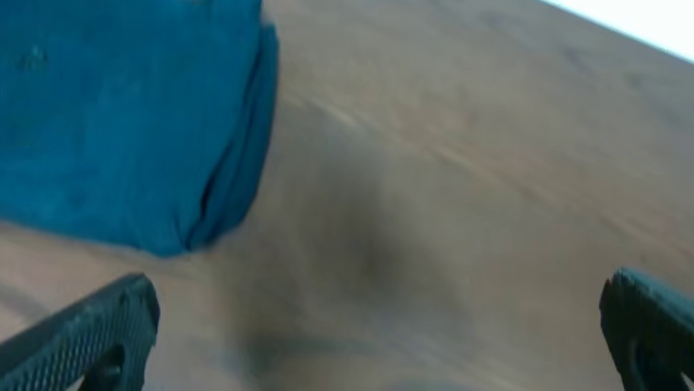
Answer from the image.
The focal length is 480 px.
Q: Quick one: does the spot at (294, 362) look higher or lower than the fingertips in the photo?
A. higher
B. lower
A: B.
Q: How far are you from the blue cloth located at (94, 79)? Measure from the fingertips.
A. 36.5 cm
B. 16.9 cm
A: A.
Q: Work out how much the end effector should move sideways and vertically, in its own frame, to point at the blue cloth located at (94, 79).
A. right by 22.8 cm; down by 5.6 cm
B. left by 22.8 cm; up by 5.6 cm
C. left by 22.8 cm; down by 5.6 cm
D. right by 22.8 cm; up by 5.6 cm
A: C.
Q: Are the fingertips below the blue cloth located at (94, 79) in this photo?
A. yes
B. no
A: A.
